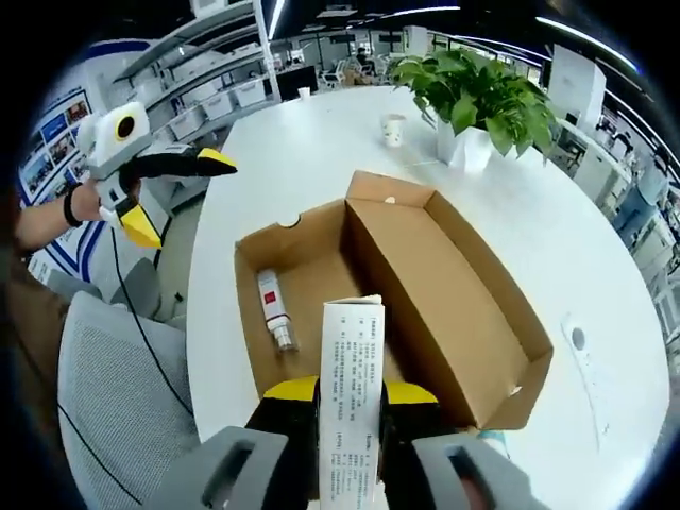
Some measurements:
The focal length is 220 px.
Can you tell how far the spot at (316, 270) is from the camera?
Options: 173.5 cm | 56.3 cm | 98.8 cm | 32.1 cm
32.1 cm
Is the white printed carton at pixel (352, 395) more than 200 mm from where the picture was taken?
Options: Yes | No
No
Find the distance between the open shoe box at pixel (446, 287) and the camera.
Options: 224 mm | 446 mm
224 mm
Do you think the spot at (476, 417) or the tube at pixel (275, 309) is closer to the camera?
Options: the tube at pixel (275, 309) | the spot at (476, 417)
the spot at (476, 417)
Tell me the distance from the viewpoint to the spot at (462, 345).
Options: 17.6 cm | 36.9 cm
17.6 cm
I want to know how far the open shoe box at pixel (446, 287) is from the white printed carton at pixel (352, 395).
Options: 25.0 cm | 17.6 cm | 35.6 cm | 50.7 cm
17.6 cm
